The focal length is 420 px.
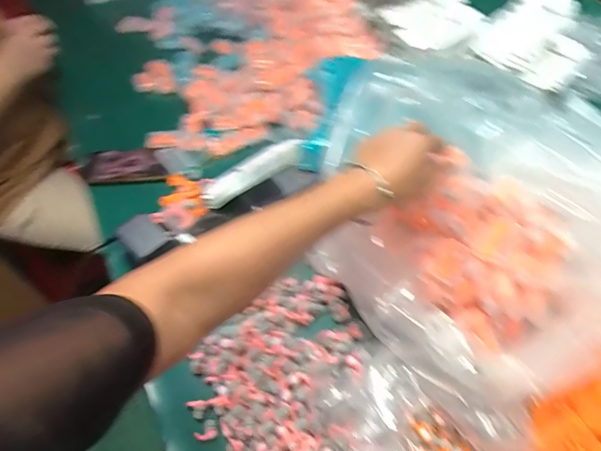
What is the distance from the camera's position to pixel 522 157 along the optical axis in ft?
1.669

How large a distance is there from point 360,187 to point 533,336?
0.829ft

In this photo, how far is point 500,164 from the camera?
51.9 centimetres

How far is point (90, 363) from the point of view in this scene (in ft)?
0.820

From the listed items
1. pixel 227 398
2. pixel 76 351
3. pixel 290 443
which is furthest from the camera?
pixel 227 398

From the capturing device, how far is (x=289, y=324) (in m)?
0.533

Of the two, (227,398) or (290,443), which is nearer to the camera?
(290,443)

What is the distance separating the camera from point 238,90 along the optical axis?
0.783 metres

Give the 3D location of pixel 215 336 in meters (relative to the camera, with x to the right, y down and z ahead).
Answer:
(-0.108, 0.141, 0.532)

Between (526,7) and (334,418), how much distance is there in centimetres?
70.8

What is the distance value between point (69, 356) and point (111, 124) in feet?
2.636

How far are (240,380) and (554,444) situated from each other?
1.105 feet

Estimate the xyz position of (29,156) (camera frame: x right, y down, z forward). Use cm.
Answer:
(-59.7, -15.2, 92.4)

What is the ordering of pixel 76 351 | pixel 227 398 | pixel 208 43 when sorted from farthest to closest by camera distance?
pixel 208 43 → pixel 227 398 → pixel 76 351

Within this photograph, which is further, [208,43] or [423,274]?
[208,43]

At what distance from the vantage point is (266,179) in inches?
25.19

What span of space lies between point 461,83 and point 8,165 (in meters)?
0.893

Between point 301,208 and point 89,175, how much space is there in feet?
1.730

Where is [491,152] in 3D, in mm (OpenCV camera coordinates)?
(233, -90, 514)

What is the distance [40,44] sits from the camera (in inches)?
33.07

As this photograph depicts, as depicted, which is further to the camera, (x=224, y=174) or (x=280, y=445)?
(x=224, y=174)

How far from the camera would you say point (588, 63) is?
2.438ft

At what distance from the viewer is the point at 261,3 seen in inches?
37.07
